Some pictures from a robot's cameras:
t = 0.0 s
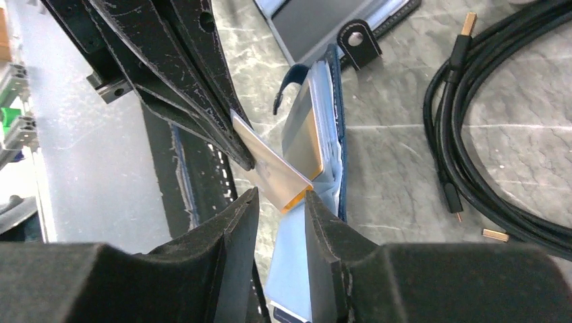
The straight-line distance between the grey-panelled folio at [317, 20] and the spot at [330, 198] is 6.1 in.
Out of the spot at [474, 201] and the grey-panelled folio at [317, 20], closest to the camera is the spot at [474, 201].
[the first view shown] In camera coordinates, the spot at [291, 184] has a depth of 6.3 in.
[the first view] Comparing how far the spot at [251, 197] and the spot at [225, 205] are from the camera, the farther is the spot at [225, 205].
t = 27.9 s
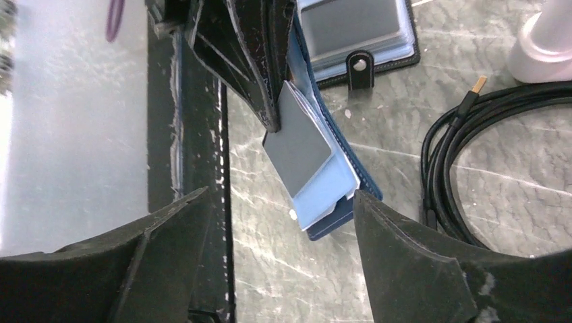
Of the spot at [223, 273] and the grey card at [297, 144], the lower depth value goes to the grey card at [297, 144].
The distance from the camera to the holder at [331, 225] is 7.9 in.
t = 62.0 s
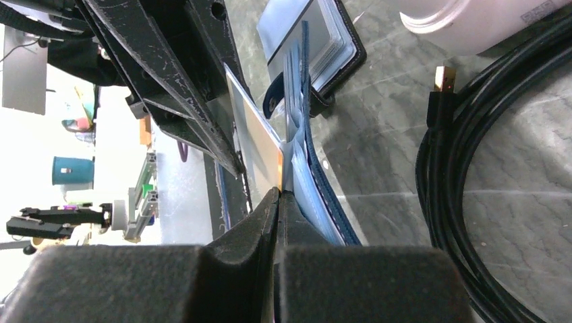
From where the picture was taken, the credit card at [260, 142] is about 5.7 in away.
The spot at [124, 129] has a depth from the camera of 105.2 in.
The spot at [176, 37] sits 6.8 in from the camera.
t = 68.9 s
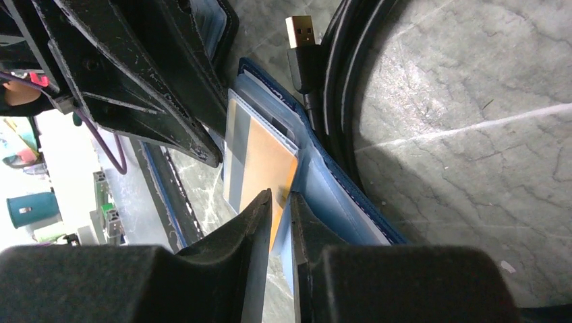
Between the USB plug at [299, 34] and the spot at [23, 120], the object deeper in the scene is the spot at [23, 120].
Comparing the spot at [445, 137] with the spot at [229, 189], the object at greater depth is the spot at [229, 189].
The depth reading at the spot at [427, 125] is 4.3 in.
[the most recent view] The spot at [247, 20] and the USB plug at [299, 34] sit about 2.8 in from each other.
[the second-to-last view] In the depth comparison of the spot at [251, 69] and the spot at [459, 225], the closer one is the spot at [459, 225].
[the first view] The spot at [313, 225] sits 3.8 in from the camera.
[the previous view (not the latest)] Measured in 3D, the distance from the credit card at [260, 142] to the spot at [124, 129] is 116.5 in.
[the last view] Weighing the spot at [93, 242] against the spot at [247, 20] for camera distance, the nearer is the spot at [247, 20].
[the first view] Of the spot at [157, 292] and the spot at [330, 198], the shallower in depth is the spot at [157, 292].
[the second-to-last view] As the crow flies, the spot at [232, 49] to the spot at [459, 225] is 5.8 in.
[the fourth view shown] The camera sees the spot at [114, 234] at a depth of 33.2 in.
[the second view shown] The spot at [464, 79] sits 9.0 in from the camera.
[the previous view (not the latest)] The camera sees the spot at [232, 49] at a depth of 6.1 in.
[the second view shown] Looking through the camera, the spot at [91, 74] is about 17.6 in away.
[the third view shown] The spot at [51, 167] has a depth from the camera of 90.5 in.
